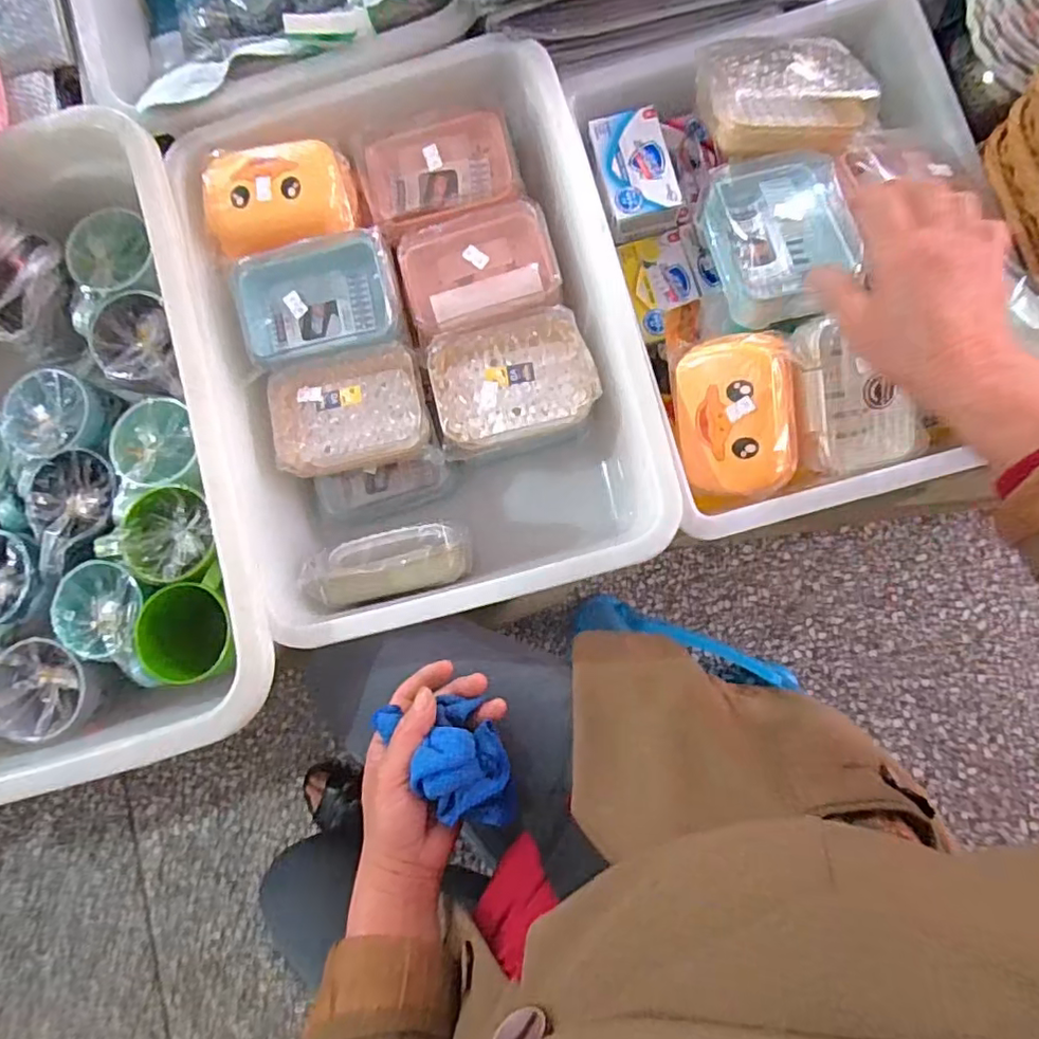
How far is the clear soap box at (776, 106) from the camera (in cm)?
51.0
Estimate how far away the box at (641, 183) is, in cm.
55.8
